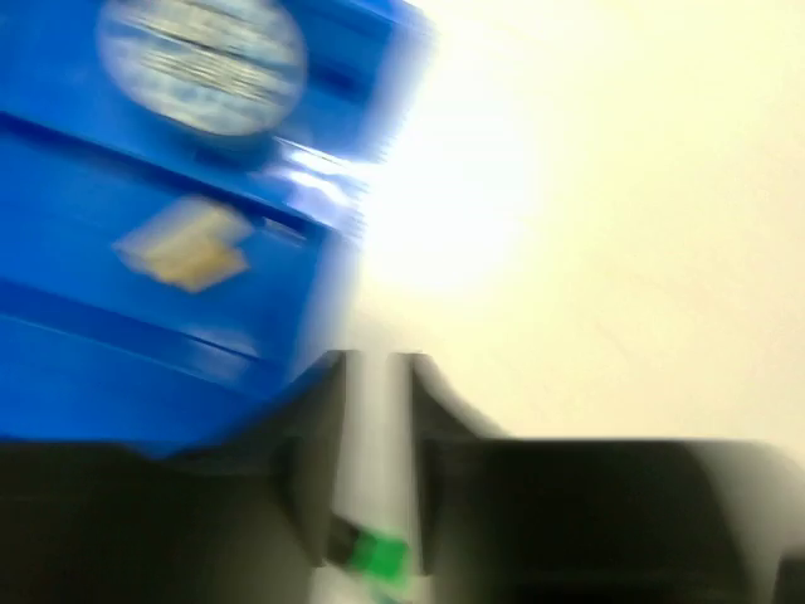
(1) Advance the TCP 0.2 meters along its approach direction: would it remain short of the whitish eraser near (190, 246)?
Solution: No
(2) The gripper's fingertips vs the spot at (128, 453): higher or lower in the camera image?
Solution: Higher
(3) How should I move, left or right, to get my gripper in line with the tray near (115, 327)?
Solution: left
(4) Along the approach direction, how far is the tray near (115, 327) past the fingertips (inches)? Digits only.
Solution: 3.1
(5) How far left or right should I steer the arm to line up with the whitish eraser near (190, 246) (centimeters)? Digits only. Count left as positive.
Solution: 9.9
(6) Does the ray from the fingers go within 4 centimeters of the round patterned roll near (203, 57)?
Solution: No
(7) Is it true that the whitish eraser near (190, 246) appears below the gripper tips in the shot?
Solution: No
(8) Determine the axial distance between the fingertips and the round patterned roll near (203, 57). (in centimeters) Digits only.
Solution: 11.6
